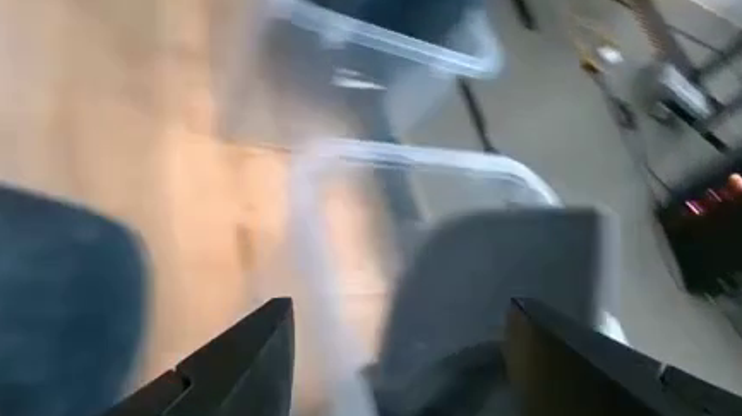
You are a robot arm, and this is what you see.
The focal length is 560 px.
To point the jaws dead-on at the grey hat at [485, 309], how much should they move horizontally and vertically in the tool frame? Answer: 6.5 cm right / 10.7 cm down
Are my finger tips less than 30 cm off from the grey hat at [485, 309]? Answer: yes
